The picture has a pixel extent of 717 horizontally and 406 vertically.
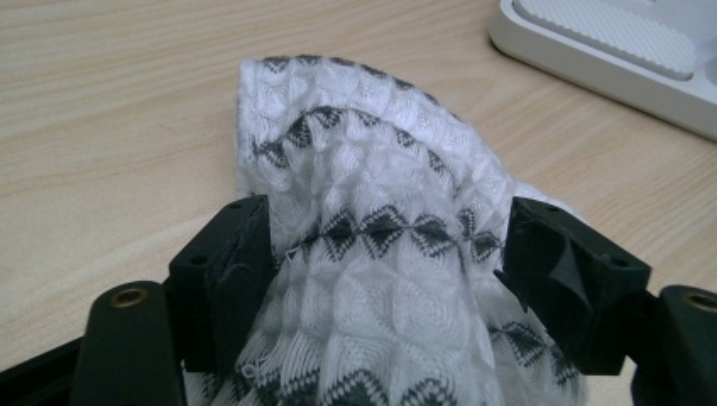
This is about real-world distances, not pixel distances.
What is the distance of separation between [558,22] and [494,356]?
16.6 cm

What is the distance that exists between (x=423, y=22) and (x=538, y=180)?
0.348 feet

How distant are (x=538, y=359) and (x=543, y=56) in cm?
16.0

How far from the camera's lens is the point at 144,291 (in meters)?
0.064

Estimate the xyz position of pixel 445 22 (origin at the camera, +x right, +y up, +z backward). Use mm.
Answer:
(47, 98, -198)

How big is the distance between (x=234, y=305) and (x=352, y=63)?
81 millimetres

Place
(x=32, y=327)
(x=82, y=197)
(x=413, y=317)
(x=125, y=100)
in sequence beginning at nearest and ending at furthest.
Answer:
(x=413, y=317) < (x=32, y=327) < (x=82, y=197) < (x=125, y=100)

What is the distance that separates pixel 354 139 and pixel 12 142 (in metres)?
0.128

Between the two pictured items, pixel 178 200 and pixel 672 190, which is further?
pixel 672 190

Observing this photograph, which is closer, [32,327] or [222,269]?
[222,269]

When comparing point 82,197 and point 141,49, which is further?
point 141,49

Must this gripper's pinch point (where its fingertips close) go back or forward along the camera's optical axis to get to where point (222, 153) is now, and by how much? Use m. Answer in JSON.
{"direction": "forward", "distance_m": 0.025}

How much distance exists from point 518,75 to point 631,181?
0.236 feet

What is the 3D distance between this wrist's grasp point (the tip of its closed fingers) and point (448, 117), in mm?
40

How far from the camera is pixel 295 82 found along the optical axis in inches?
4.29

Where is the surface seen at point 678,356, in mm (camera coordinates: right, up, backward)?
(46, -22, -53)

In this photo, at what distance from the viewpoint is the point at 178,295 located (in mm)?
64

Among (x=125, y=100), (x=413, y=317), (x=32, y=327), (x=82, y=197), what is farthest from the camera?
(x=125, y=100)

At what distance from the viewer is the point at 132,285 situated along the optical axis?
0.218 ft

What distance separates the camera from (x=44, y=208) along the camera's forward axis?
11.9cm

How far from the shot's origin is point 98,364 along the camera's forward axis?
0.050m

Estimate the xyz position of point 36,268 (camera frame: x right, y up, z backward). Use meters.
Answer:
(-0.097, -0.019, -0.109)

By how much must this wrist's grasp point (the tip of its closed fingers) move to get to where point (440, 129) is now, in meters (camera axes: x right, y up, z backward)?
(0.016, 0.030, 0.000)

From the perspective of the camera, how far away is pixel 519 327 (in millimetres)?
81

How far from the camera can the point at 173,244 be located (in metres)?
0.118

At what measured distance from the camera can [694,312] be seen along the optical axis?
0.190 ft

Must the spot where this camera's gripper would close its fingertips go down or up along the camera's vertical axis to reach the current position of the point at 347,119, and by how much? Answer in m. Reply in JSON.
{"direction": "up", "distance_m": 0.029}
